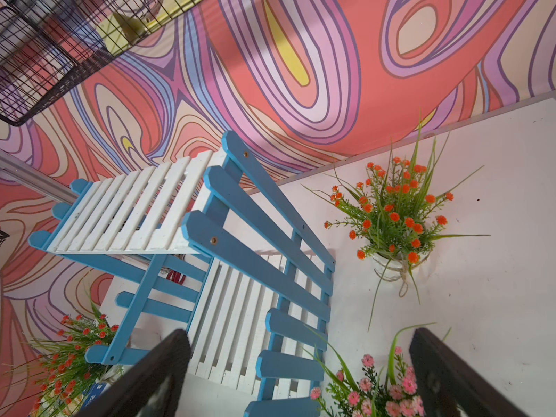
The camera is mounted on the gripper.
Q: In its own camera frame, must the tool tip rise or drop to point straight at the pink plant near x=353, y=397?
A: Down.
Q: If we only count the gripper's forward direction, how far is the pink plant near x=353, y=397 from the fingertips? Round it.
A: 5 cm.
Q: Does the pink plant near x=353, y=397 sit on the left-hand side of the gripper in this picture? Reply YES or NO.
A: NO.
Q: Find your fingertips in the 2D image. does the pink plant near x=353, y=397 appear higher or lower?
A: Lower.
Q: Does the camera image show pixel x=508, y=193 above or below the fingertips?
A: Above.
